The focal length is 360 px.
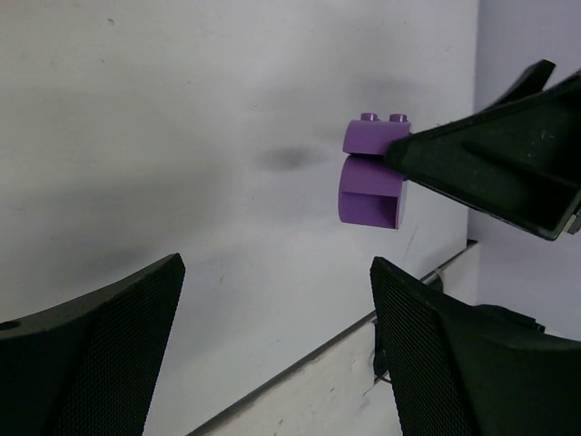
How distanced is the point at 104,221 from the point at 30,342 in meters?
0.152

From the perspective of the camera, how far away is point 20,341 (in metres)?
0.064

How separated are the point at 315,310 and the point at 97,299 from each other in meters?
0.275

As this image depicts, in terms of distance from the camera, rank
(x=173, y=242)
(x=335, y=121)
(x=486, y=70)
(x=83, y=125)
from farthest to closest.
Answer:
1. (x=486, y=70)
2. (x=335, y=121)
3. (x=173, y=242)
4. (x=83, y=125)

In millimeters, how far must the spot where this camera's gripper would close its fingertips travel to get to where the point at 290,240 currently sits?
166

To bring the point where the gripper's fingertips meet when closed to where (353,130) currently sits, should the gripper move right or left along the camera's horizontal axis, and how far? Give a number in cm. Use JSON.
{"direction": "right", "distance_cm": 3.9}

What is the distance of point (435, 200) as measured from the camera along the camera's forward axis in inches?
21.12

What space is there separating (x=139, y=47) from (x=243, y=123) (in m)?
0.085

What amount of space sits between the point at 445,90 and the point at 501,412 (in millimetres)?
551

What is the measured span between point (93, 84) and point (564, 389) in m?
0.226

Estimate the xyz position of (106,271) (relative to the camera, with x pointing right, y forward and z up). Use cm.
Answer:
(-10.7, 20.6, -3.0)

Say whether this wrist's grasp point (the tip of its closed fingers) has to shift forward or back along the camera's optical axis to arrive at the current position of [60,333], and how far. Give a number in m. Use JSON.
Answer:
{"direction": "back", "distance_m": 0.076}

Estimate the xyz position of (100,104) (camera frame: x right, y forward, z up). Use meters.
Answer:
(-0.105, 0.195, 0.064)

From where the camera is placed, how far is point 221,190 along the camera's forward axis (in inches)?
10.19

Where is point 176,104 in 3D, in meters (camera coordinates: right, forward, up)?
(-0.072, 0.227, 0.075)

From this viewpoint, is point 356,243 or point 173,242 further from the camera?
point 356,243

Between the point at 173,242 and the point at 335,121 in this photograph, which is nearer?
the point at 173,242

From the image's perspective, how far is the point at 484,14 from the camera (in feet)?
1.937

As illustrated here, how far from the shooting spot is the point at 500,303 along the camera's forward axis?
69.3 centimetres

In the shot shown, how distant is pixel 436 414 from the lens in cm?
8.6

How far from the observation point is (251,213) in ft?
0.922

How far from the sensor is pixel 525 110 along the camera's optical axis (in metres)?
0.149

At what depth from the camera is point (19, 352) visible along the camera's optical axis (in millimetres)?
61

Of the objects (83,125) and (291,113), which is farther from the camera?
(291,113)

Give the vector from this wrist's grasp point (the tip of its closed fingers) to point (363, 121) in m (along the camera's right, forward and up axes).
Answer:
(0.045, 0.035, 0.069)

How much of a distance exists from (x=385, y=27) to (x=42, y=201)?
1.239ft

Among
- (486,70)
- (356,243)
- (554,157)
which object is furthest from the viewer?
(486,70)
